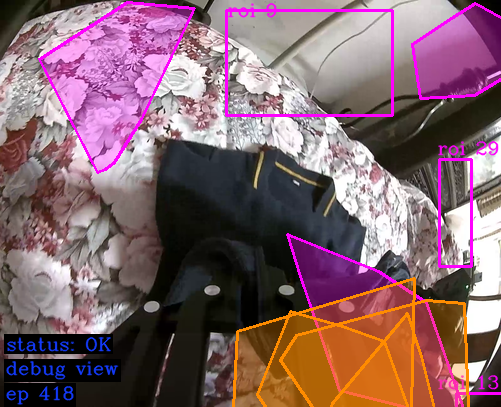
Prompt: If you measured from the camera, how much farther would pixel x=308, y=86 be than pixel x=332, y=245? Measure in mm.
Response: By about 370 millimeters.

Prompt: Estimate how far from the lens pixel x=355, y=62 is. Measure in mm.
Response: Close to 495 millimeters.

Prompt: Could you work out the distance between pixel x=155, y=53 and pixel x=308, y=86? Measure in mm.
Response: I get 682 millimeters.

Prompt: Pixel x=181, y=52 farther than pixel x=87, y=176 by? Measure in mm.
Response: It's 58 millimeters farther away.

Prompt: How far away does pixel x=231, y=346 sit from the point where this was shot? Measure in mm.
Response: Around 188 millimeters.

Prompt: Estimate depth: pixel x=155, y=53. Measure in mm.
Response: 183 millimeters.

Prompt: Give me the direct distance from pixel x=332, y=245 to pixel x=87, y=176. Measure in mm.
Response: About 352 millimeters, straight-line.

